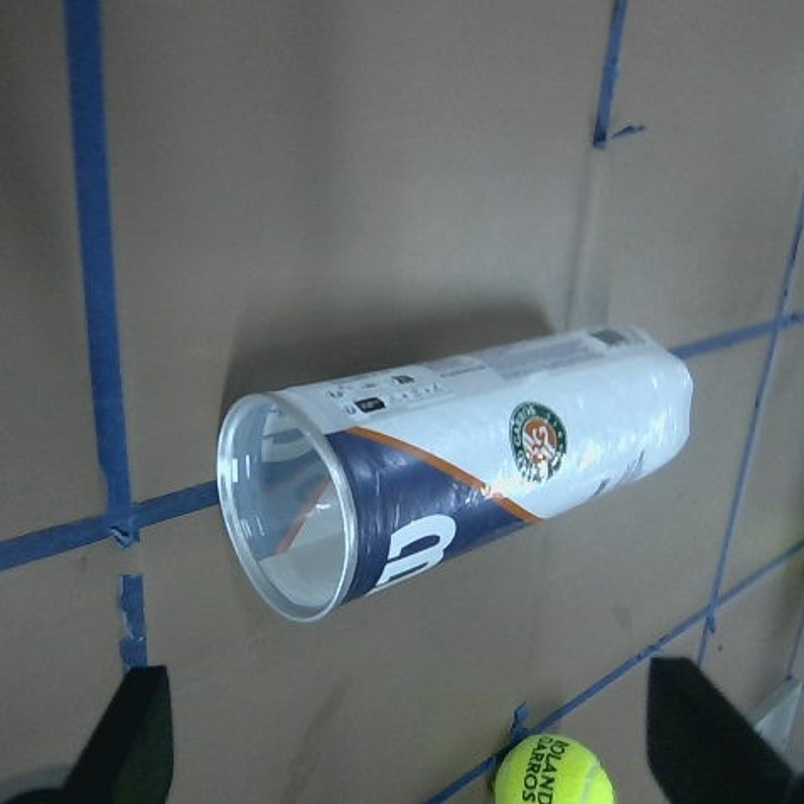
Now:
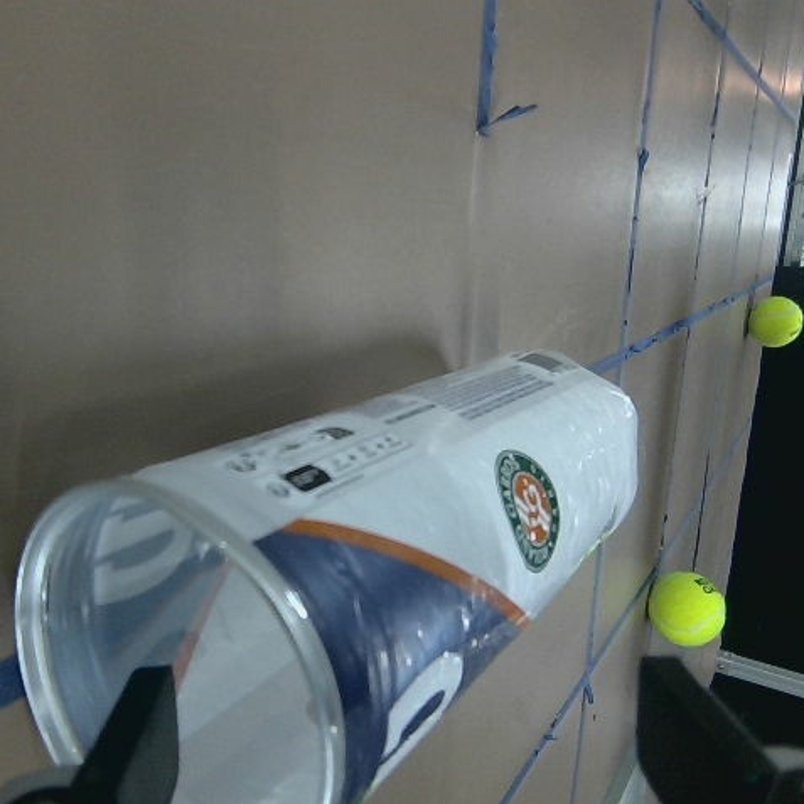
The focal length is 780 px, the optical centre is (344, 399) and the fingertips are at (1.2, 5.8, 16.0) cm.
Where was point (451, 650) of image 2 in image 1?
[444, 514]
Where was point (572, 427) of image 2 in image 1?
[603, 390]
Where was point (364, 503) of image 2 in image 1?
[401, 423]
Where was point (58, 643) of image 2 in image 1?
[238, 477]
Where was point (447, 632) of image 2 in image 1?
[441, 503]
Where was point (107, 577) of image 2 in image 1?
[268, 446]
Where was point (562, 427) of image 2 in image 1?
[591, 390]
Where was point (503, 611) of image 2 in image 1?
[494, 501]
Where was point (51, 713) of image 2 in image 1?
[231, 514]
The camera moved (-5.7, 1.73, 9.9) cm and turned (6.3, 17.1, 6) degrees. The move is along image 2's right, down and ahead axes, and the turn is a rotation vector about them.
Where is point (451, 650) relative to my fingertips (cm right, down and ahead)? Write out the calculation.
Match in image 1: (444, 514)
Lens distortion: small
Without the rotation = (444, 514) rotated by (-6.3, -17.1, -6) degrees = (226, 606)
Disparity in x = 226 - 451 = -225 px
Pixels from centre = 226 - 344 = -118 px
Depth = (focal length * move right - pixels from centre * move ahead) / disparity = (780 * (-5.7) - (-118) * 9.9) / (-225) = (-4446 - (-1168.2)) / (-225) = -3277.8 / (-225) = 14.6 cm
Right of the camera = (x - centre x) * depth / focal length = (451 - 344) * 14.6 / 780 = 2.0 cm
Down from the camera = (y - centre y) * depth / focal length = (650 - 399) * 14.6 / 780 = 4.7 cm
From the fingertips = (right, down, depth) - fingertips = (2.0, 4.7, 14.6) - (1.2, 5.8, 16.0) = (0.8, -1.1, -1.4) cm
Between the fingers? maybe
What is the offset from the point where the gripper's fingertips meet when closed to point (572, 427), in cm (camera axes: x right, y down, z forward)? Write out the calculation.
Match in image 1: (603, 390)
Lens distortion: small
Without the rotation = (603, 390) rotated by (-6.3, -17.1, -6) degrees = (364, 461)
Disparity in x = 364 - 572 = -208 px
Pixels from centre = 364 - 344 = 20 px
Depth = (focal length * move right - pixels from centre * move ahead) / disparity = (780 * (-5.7) - 20 * 9.9) / (-208) = (-4446 - 198) / (-208) = -4644 / (-208) = 22.3 cm
Right of the camera = (x - centre x) * depth / focal length = (572 - 344) * 22.3 / 780 = 6.5 cm
Down from the camera = (y - centre y) * depth / focal length = (427 - 399) * 22.3 / 780 = 0.8 cm
From the fingertips = (right, down, depth) - fingertips = (6.5, 0.8, 22.3) - (1.2, 5.8, 16.0) = (5.3, -5.0, 6.3) cm
Between the fingers? no
